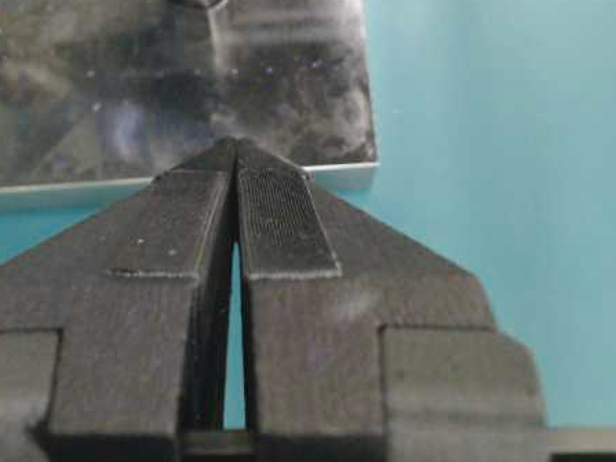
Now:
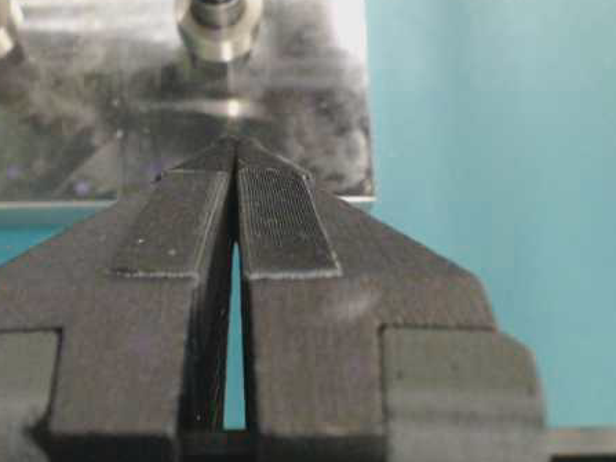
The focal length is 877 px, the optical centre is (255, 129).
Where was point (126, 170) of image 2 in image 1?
[105, 146]
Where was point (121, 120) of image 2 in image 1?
[99, 92]
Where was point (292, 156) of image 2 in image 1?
[286, 122]
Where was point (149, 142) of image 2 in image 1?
[129, 114]
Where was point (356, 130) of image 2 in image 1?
[354, 89]
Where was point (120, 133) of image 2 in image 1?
[98, 106]
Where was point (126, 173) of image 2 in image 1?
[105, 149]
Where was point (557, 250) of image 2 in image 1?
[580, 206]
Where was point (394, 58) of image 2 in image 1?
[394, 6]
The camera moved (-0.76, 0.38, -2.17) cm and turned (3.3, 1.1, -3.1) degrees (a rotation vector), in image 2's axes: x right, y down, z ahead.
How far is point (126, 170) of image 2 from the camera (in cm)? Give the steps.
In image 1: (105, 146)
Lens distortion: small
Without the rotation = (105, 146) rotated by (-3.3, -1.1, 3.1) degrees = (85, 188)
Disparity in x = 85 - 126 = -41 px
Pixels from centre = 85 - 255 = -170 px
Depth = (focal length · move right - pixels from centre · move ahead) / disparity = (877 · (-0.76) - (-170) · (-2.17)) / (-41) = (-666.52 - 368.9) / (-41) = -1035.42 / (-41) = 25.3 cm
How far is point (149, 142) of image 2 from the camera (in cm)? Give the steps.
In image 1: (129, 114)
Lens distortion: small
Without the rotation = (129, 114) rotated by (-3.3, -1.1, 3.1) degrees = (111, 157)
Disparity in x = 111 - 149 = -38 px
Pixels from centre = 111 - 255 = -144 px
Depth = (focal length · move right - pixels from centre · move ahead) / disparity = (877 · (-0.76) - (-144) · (-2.17)) / (-38) = (-666.52 - 312.48) / (-38) = -979 / (-38) = 25.8 cm
